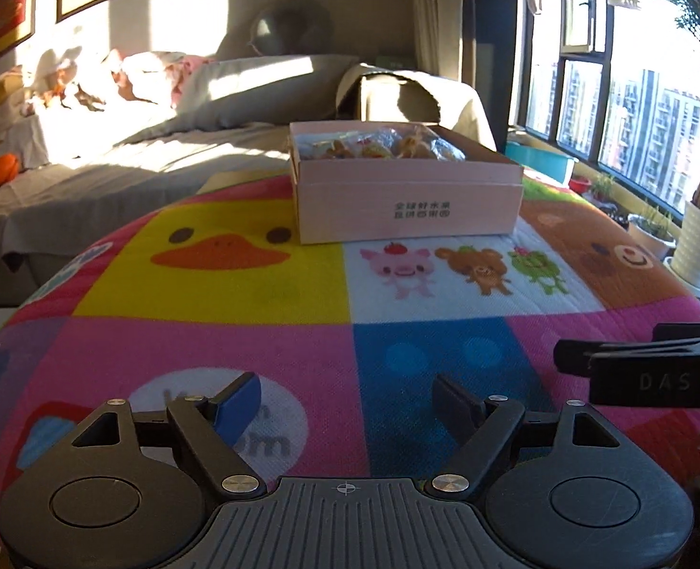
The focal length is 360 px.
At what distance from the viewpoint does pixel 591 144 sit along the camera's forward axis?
232.5cm

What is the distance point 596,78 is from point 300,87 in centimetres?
262.2

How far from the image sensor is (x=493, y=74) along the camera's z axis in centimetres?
107.7

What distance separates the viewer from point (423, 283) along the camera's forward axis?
9.42 inches

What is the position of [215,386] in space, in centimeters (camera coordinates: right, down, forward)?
(-6.6, 4.9, 16.0)

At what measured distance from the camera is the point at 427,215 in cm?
28.3

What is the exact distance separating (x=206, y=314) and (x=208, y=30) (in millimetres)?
1569

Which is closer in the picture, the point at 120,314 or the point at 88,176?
the point at 120,314

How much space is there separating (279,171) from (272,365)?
348mm

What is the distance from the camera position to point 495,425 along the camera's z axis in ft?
0.26

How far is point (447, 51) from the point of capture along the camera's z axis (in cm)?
90.4

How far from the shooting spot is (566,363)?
6.13 inches

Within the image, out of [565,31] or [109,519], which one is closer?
[109,519]

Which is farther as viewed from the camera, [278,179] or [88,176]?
[88,176]

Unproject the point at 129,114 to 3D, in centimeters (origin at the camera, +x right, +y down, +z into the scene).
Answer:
(-88.5, -69.9, 112.1)

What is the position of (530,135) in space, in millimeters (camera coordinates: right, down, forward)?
(1829, -1519, 3067)

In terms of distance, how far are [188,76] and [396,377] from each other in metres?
1.39

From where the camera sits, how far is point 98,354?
0.17 meters

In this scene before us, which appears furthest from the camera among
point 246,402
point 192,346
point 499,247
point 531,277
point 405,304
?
point 499,247

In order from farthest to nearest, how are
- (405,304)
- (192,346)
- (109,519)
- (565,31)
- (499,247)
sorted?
(565,31), (499,247), (405,304), (192,346), (109,519)

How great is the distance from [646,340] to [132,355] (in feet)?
1.10

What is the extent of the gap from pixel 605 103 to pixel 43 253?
349.7 centimetres

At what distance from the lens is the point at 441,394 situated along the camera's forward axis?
0.13 m
